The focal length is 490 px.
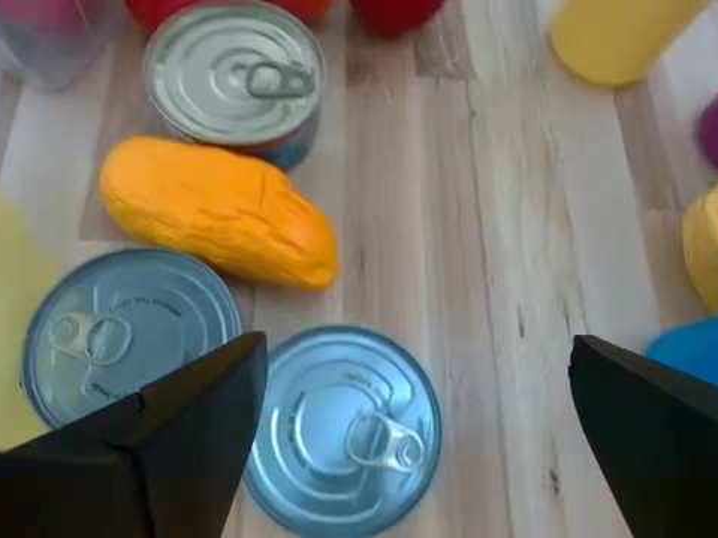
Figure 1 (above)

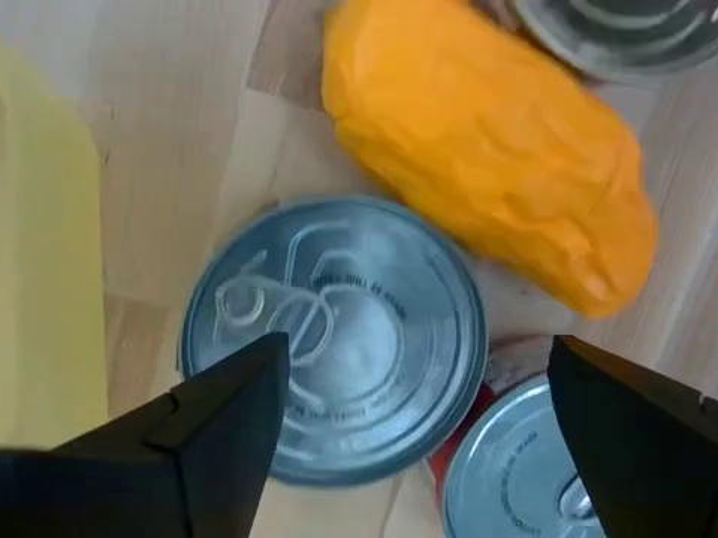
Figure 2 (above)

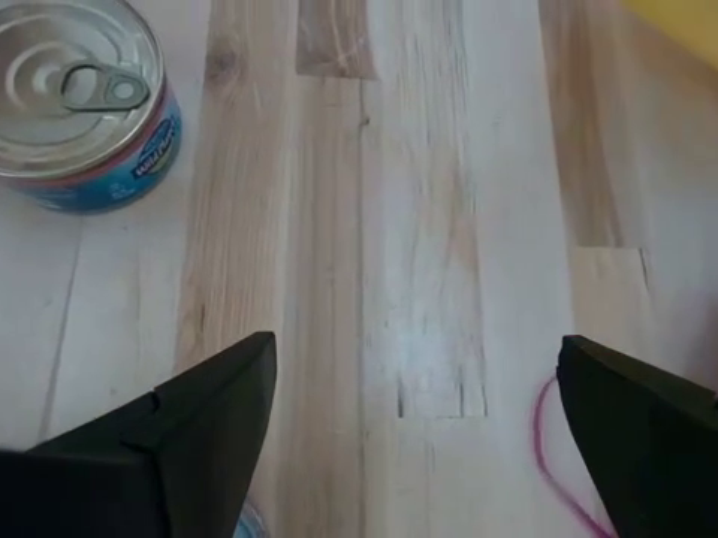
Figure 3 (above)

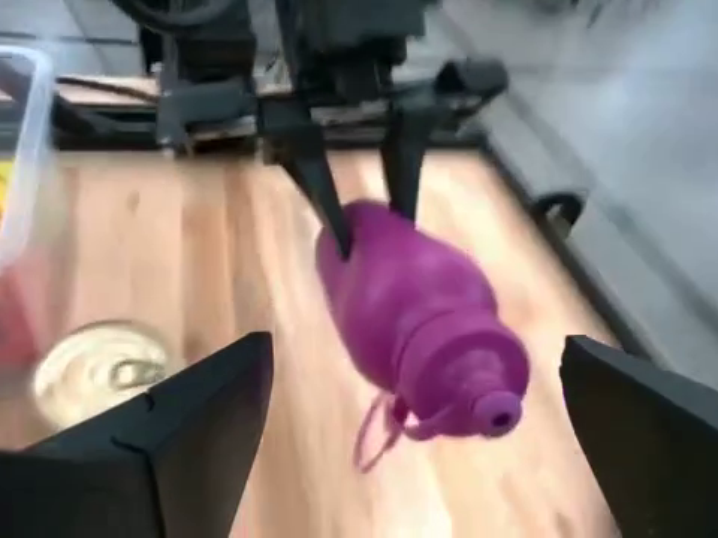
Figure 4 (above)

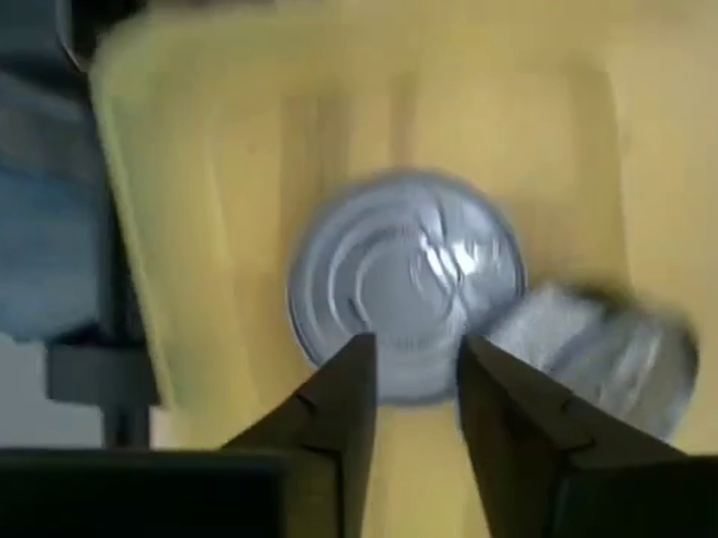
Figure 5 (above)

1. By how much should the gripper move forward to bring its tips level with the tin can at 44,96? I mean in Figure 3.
3.8 inches more.
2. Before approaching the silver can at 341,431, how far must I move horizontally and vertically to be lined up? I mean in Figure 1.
0.9 inches to the left and 3.0 inches down.
